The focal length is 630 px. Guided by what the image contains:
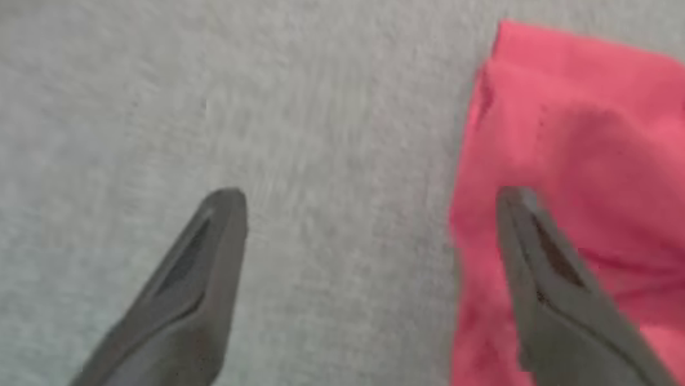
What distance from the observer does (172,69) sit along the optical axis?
5.67 inches

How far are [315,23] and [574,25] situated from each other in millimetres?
72

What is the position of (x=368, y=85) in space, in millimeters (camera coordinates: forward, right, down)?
(149, 6, -26)

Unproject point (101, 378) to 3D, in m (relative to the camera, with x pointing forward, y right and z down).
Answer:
(0.070, -0.026, 0.020)

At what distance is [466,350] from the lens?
0.399 feet

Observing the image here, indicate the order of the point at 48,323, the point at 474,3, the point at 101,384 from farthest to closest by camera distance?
1. the point at 474,3
2. the point at 48,323
3. the point at 101,384

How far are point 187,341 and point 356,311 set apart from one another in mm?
54

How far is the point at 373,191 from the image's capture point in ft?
0.451

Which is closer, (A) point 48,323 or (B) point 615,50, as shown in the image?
(A) point 48,323

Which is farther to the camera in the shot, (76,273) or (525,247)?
(76,273)

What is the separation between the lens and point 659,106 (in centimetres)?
14.3

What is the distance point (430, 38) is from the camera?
0.158 metres

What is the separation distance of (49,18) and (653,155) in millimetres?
135

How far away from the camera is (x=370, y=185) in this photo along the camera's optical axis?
13.8 cm

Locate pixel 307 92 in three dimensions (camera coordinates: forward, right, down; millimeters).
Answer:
(146, -8, -24)

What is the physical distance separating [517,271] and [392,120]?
0.064 metres

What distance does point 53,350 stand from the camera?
0.385 feet

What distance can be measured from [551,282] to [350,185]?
2.42 inches

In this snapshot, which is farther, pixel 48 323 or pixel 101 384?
pixel 48 323

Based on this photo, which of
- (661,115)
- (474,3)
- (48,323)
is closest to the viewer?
(48,323)

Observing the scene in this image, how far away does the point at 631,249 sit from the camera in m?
0.127

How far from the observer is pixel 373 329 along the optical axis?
126 millimetres
